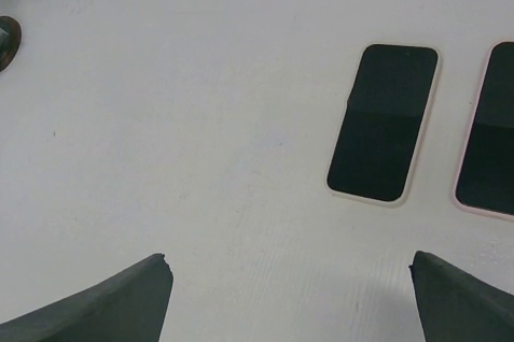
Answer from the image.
Operator: How long is it, the phone seen at (374, 153)?
Robot: 14.6 cm.
Operator: How much is the width of the phone seen at (374, 153)?
Robot: 7.2 cm.
Operator: The phone seen at (374, 153) — depth?
Robot: 37.1 cm.
